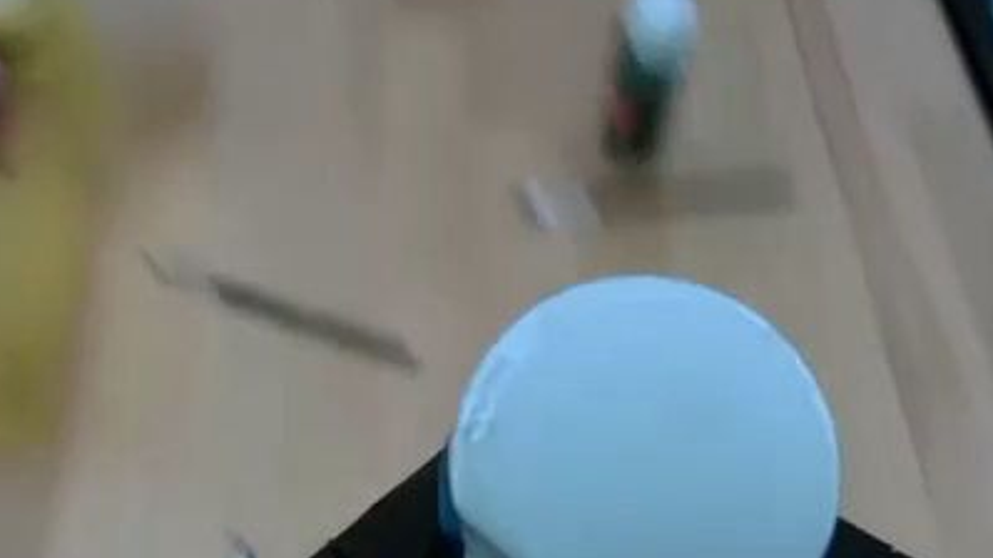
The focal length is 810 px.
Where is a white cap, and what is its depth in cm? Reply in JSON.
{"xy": [643, 459], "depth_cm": 5.3}
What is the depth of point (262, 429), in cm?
36.0
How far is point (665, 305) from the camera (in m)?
0.056
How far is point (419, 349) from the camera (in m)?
0.378
